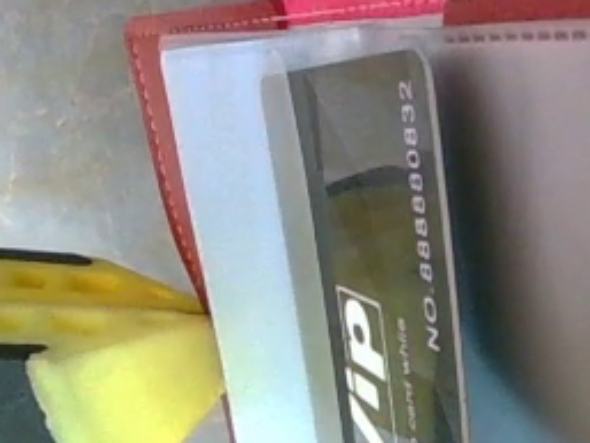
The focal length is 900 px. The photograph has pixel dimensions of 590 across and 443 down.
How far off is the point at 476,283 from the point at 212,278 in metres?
0.074

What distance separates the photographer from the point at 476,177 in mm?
93

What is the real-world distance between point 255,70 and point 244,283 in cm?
3.8

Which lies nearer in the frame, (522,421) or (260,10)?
(522,421)

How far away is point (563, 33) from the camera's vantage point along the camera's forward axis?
0.249 feet

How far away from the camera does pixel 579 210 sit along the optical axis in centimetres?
8.0

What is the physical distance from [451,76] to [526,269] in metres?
0.022

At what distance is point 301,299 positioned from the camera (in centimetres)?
13.2

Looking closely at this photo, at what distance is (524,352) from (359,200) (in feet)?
0.092

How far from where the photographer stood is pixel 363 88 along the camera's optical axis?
4.06 inches

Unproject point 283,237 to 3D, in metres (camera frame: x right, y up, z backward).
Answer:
(-0.001, -0.002, -0.133)

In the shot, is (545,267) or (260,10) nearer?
(545,267)

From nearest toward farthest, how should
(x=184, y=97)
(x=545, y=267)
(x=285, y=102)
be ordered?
(x=545, y=267)
(x=285, y=102)
(x=184, y=97)

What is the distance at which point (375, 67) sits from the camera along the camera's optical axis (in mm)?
100

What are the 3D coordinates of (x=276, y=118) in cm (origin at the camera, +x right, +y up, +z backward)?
(-0.2, 1.4, -12.7)

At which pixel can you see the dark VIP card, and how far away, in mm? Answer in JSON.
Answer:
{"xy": [377, 260], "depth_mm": 109}

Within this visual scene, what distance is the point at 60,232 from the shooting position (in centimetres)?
30.3

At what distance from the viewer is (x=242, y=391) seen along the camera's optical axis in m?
0.163
